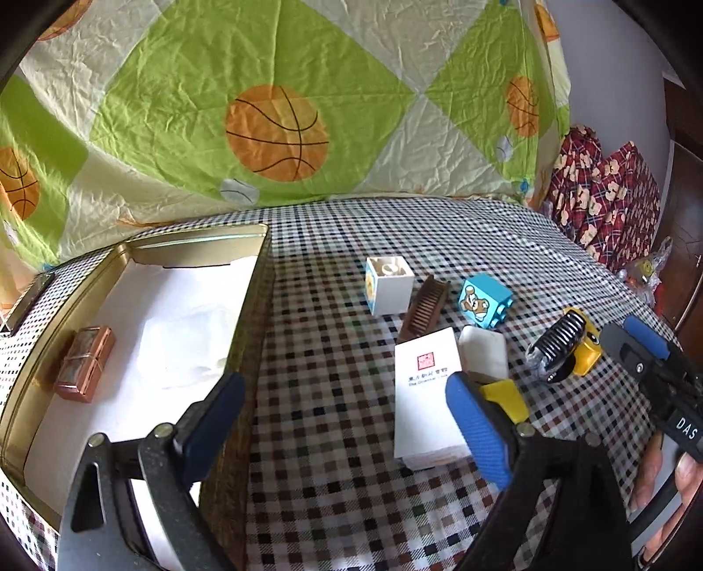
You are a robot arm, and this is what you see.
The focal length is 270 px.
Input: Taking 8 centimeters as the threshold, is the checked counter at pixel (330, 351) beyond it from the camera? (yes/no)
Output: yes
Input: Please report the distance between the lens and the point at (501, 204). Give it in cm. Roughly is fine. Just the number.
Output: 50
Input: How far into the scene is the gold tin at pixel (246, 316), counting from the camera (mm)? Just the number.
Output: 155
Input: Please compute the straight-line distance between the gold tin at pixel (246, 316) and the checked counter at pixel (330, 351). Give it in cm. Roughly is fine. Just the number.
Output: 7
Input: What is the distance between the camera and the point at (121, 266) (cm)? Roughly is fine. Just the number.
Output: 23
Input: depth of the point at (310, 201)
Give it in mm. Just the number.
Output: 444
